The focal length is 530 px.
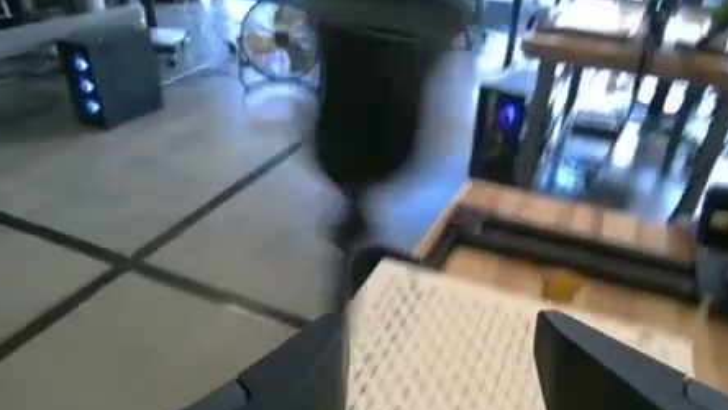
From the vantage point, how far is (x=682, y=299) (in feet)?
2.082

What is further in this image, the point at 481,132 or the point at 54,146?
the point at 54,146

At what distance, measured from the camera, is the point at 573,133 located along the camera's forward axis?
3.031 metres

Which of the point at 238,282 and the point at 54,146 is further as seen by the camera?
the point at 54,146

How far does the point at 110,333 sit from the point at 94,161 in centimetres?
153.3

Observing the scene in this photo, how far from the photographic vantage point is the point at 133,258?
2220 mm

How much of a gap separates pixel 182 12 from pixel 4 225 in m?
3.440

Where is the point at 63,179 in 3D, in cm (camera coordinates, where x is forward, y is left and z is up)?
(285.2, 155.4, 12.6)

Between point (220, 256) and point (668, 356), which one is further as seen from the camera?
point (220, 256)

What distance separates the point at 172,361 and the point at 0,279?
90.0cm

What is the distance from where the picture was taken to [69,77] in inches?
134.62

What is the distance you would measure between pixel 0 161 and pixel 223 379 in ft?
7.303

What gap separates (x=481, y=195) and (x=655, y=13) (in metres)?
1.392

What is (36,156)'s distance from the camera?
3.091 m

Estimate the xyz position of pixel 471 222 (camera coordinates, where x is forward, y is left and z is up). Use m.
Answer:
(0.758, -0.155, -0.025)

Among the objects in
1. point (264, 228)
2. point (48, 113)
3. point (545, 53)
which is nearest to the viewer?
point (545, 53)

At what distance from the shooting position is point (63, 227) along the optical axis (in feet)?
8.014

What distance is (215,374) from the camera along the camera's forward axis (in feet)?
5.442

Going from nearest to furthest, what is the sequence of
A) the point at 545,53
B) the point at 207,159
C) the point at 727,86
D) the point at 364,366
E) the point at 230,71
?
the point at 364,366
the point at 727,86
the point at 545,53
the point at 207,159
the point at 230,71

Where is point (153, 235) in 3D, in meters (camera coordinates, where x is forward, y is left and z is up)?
(2.388, 0.923, -0.138)

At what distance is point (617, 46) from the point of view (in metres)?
1.779

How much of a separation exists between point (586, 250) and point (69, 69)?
3506 millimetres

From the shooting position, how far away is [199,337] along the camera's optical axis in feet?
5.945
